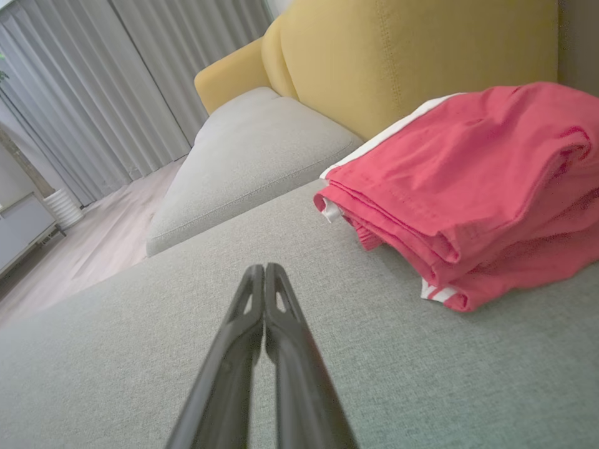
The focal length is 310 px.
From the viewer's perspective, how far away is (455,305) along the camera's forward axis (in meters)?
0.19

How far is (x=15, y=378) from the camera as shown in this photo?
0.30 meters

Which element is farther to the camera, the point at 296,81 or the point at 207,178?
the point at 296,81

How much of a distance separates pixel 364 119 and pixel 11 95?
430.3 centimetres

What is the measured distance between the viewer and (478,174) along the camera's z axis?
8.18 inches

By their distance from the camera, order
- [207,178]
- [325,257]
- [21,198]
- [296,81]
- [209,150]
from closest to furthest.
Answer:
[325,257]
[207,178]
[209,150]
[296,81]
[21,198]

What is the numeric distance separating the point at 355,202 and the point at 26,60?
4.40m

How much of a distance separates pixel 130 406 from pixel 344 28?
688 millimetres

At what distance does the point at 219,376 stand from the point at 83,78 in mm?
4247

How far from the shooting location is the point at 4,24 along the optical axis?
2.82 meters

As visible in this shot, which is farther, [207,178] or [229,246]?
[207,178]

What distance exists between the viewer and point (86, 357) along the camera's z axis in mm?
281

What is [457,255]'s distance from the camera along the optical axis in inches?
7.06

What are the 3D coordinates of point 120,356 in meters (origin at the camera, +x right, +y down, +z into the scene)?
(-0.168, 0.124, 0.261)

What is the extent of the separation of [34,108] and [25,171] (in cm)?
90.9

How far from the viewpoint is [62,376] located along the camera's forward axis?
268mm

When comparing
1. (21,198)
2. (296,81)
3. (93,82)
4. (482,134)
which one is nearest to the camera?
(482,134)

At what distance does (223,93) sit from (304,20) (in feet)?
6.79

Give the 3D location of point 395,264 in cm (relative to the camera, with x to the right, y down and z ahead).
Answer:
(7.3, 3.1, 24.5)

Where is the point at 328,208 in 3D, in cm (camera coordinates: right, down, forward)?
(2.4, -1.3, 26.7)

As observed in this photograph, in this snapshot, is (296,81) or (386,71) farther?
(296,81)

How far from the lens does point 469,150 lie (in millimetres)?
216

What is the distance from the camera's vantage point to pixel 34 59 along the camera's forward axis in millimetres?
3008
